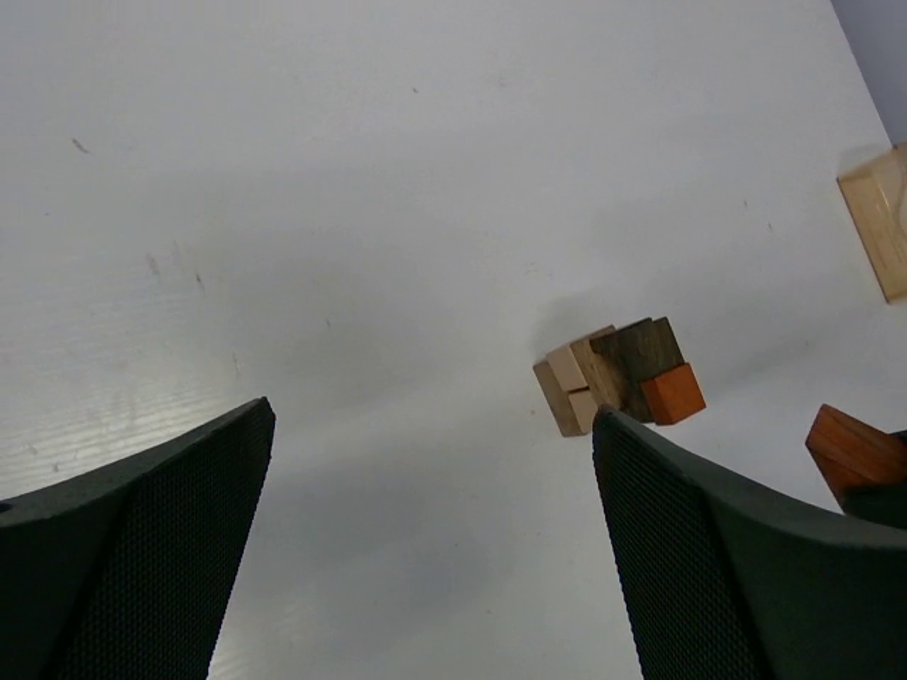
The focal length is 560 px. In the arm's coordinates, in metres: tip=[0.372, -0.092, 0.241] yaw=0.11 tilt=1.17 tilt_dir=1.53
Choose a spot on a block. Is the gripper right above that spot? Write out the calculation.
Block: pixel (672, 393)
Where the gripper would land: (320, 456)
Gap right in the picture ~ 0.183 m
Gap up in the picture ~ 0.036 m
Picture right, in the arm's axes = (cos(yaw), sin(yaw)) = (cos(0.11), sin(0.11)) = (0.994, 0.110)
Picture up, in the arm's axes = (-sin(yaw), cos(yaw)) = (-0.110, 0.994)
Move = gap right * picture right + gap up * picture up = 0.183 * (0.994, 0.110) + 0.036 * (-0.110, 0.994) = (0.178, 0.056) m
Goal = tip + move = (0.372, -0.092) + (0.178, 0.056) = (0.550, -0.036) m
Length of the move = sqrt(0.178**2 + 0.056**2) = 0.187 m
Lined up (within 0.02 m)? 0.187 >= 0.02, so no
